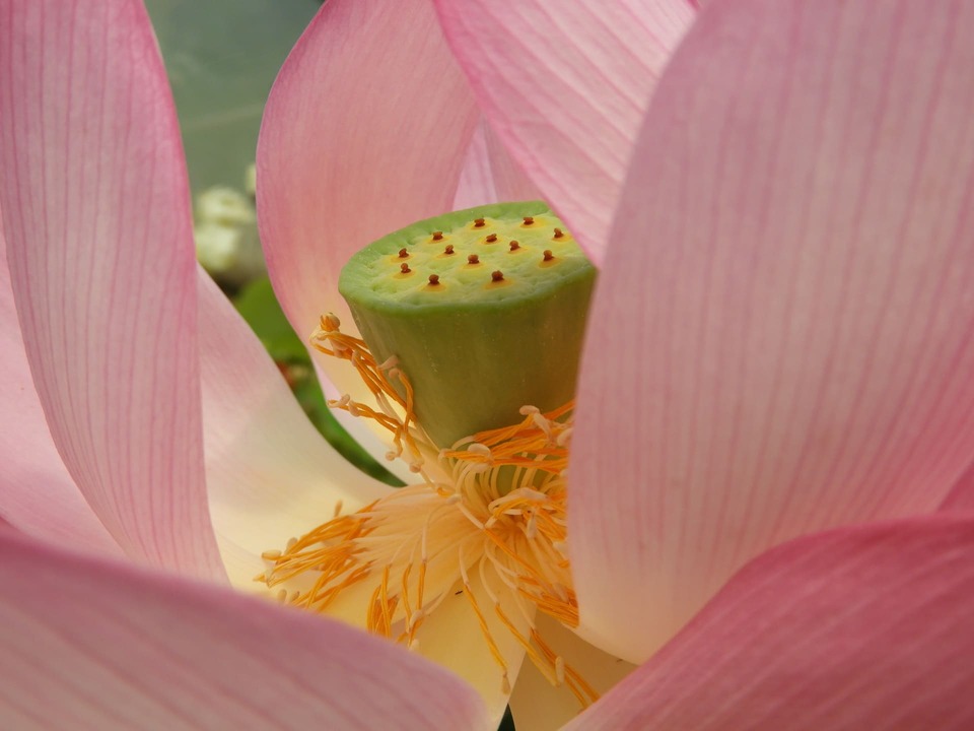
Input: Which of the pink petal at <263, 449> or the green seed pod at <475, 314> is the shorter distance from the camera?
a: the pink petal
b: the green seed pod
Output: b
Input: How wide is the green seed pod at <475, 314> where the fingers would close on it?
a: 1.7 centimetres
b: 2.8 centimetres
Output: b
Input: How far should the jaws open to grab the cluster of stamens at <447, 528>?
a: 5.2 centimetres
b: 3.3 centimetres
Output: a
